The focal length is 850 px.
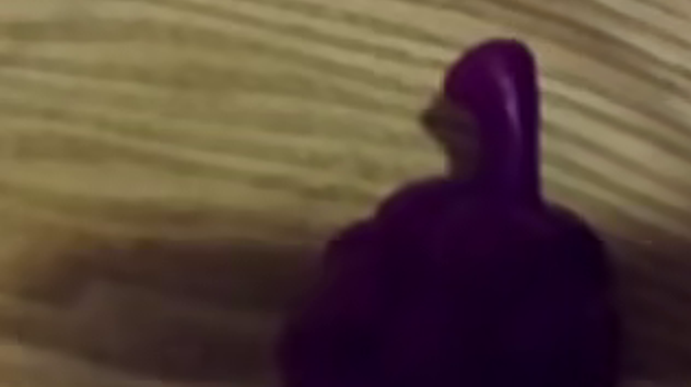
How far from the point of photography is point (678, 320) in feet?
0.555

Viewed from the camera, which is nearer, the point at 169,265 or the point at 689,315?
the point at 689,315

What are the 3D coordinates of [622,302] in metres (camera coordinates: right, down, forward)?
(0.059, 0.023, 0.172)

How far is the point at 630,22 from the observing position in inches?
6.69

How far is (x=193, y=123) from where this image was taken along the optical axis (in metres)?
0.190

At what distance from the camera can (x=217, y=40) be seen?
188 millimetres

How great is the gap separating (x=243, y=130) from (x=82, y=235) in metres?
0.047

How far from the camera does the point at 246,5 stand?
0.611 feet

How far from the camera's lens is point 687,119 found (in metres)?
0.168

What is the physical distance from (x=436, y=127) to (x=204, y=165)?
0.052 m

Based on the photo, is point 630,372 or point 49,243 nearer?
point 630,372

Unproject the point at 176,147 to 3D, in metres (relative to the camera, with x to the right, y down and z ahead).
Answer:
(-0.038, -0.011, 0.190)

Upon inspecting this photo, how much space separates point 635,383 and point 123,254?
0.119m

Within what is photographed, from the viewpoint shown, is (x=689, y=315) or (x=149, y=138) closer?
(x=689, y=315)

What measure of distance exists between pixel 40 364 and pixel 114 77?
7.3 cm

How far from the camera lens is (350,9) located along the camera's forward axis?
0.182 metres

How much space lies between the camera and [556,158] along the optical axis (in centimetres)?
17.4

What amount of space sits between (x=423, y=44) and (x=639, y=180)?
54mm

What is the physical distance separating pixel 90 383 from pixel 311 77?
0.090m

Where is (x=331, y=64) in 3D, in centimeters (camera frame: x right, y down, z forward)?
(-0.3, -2.8, 18.4)

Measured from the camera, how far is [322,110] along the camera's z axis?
0.605 ft
